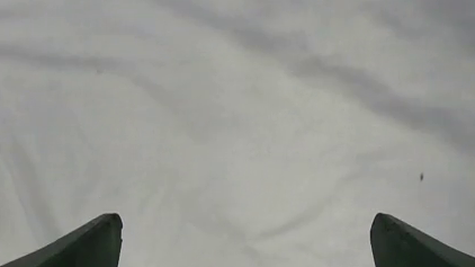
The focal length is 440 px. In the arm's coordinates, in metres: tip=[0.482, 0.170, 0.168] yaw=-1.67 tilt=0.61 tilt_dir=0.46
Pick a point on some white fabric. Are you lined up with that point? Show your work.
White fabric: pixel (239, 71)
Where the gripper would land if lowered vertically: (334, 112)
Error right in the image ≈ -0.068 m
Error up in the image ≈ 0.023 m
Image right, in the arm's axes = (cos(yaw), sin(yaw)) = (cos(-1.67), sin(-1.67)) = (-0.099, -0.995)
Image up, in the arm's axes = (-sin(yaw), cos(yaw)) = (0.995, -0.099)
Move = error right × image right + error up × image up = -0.068 × (-0.099, -0.995) + 0.023 × (0.995, -0.099) = (0.030, 0.065) m
Goal = tip + move = (0.482, 0.170) + (0.030, 0.065) = (0.512, 0.235) m
Distance to move = √(0.030² + 0.065²) = 0.072 m
Lined up (within 0.02 m)? 0.072 ≥ 0.02, so no
